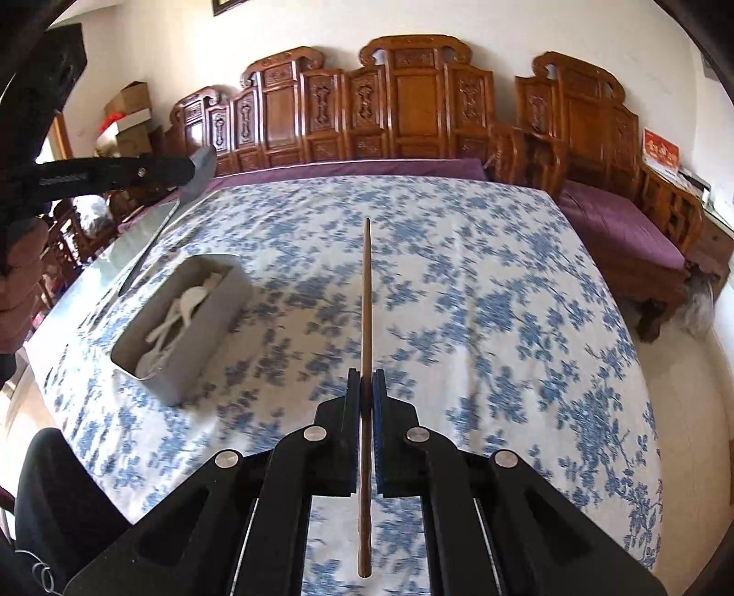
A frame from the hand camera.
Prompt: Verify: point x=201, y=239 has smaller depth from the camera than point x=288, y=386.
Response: no

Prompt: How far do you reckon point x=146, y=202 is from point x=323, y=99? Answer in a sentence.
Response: They're about 133.1 centimeters apart.

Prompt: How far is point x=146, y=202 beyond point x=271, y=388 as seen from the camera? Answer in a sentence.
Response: Point x=146, y=202 sits 111.0 centimeters further back.

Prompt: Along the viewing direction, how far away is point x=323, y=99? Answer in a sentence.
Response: It's 110.2 centimeters away.

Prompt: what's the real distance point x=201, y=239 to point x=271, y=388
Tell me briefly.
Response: 44.9 centimeters

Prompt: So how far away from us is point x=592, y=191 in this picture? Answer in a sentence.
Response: I'd estimate 82.0 centimeters.

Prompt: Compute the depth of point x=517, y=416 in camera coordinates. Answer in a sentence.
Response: I'd estimate 21.1 centimeters.

